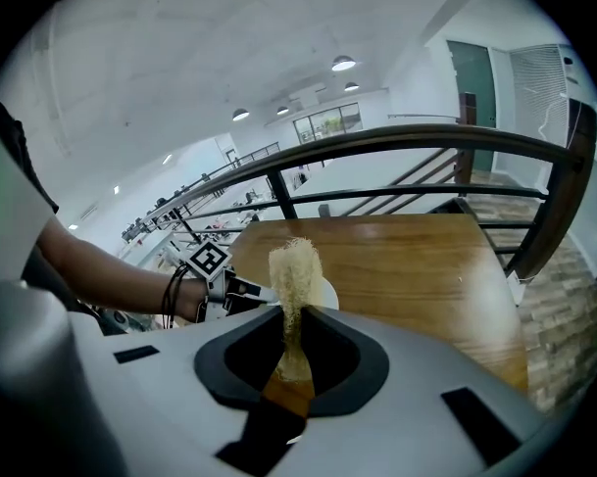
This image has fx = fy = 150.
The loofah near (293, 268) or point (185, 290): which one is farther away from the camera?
That would be point (185, 290).

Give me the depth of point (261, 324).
I'd say 3.1 inches.

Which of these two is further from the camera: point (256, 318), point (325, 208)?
point (325, 208)

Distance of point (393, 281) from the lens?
13.0 inches, roughly.

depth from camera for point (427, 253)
13.5 inches, roughly.

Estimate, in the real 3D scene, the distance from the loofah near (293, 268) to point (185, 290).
Somewhere around 9.1 inches.

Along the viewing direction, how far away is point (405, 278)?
The depth is 12.7 inches.

